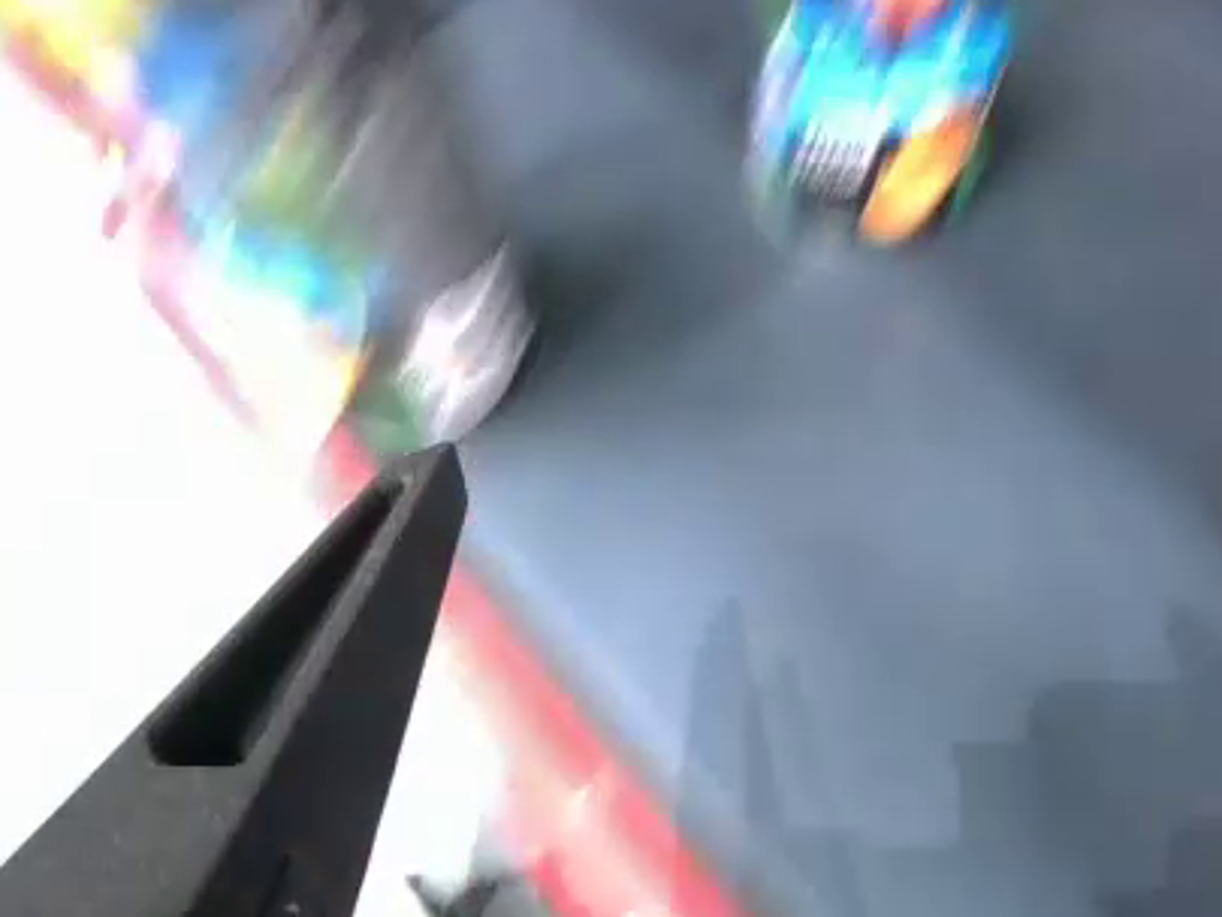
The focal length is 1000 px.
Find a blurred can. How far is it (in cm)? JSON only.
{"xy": [879, 107], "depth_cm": 23.7}
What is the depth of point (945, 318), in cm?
26.1
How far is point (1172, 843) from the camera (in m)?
0.203
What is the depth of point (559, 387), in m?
0.248
